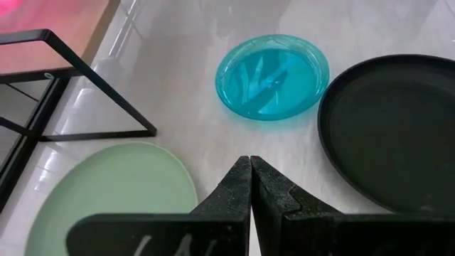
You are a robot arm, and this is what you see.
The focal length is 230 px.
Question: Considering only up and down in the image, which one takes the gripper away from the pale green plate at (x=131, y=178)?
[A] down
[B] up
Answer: B

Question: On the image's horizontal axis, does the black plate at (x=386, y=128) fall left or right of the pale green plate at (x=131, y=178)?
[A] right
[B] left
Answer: A

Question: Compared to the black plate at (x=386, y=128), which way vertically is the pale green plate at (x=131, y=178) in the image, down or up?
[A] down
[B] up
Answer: A

